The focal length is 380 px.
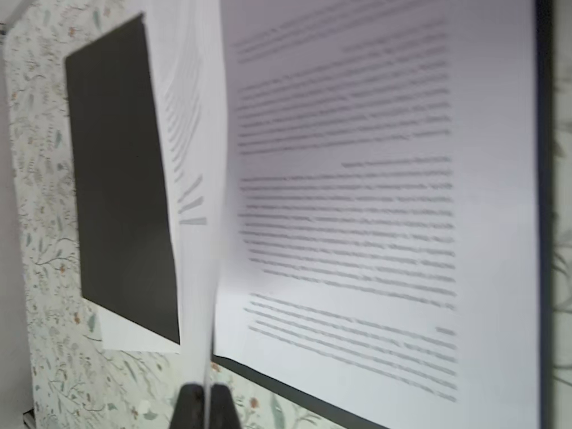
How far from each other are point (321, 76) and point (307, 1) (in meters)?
0.05

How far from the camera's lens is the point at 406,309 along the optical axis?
23.3 cm

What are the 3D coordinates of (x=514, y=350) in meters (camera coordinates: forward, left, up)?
(0.208, -0.103, -0.059)

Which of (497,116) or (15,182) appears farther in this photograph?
(15,182)

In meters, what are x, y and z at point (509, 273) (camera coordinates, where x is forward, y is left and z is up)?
(0.205, -0.100, -0.025)

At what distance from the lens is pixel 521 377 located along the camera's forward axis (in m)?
0.21

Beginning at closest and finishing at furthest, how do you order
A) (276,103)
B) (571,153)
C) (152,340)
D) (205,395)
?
(205,395) < (571,153) < (276,103) < (152,340)

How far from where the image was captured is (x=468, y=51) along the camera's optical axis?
0.663 ft

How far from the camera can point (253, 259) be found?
0.29 m

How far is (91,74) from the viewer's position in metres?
0.41

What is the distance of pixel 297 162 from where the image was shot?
0.862ft

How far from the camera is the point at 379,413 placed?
25.0 cm

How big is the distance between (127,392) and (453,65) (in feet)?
1.47

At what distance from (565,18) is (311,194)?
0.14 meters

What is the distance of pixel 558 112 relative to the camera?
0.617ft

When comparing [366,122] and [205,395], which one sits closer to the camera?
[205,395]

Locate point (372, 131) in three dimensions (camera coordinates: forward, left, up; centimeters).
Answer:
(23.3, -4.7, 4.6)

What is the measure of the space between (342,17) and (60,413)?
68.4cm

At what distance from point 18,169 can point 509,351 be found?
0.72 m

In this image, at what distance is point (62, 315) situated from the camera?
1.781ft

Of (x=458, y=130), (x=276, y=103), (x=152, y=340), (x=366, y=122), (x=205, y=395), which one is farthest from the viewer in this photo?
(x=152, y=340)

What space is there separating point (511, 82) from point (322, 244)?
0.413 ft

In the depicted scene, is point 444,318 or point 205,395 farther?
point 444,318
